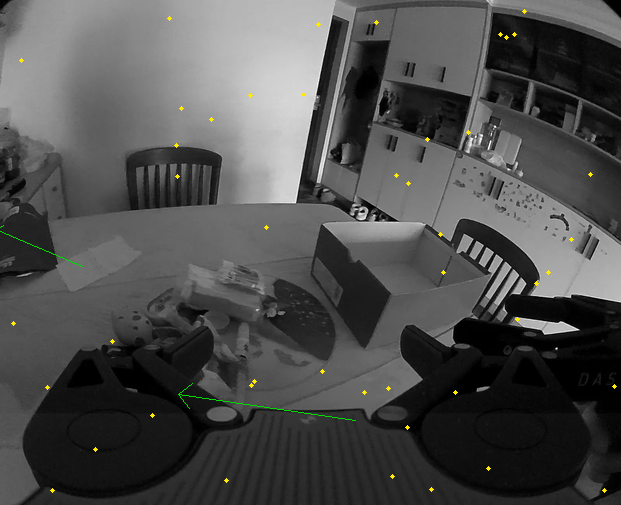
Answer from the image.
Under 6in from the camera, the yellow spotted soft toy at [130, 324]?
no
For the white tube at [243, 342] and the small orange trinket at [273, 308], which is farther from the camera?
the small orange trinket
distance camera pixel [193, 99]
43.1in
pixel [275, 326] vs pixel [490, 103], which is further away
pixel [490, 103]
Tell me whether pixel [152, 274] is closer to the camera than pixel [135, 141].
yes
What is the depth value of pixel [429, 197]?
86.0in
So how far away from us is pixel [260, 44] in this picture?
42.7in
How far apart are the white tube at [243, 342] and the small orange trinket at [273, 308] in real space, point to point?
3.3in
